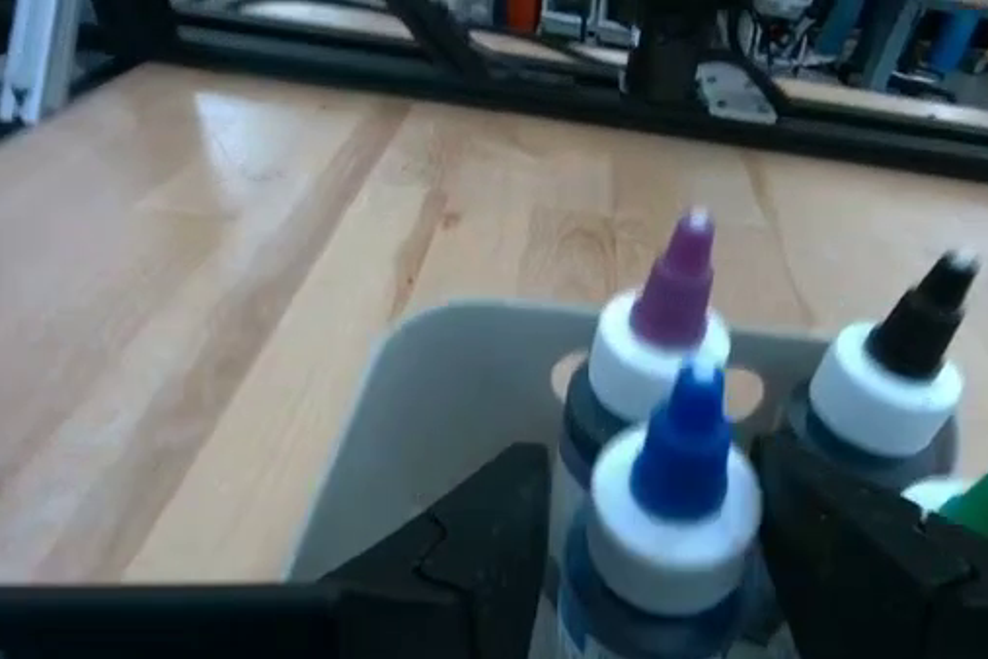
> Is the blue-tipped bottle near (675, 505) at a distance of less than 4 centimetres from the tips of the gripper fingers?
yes
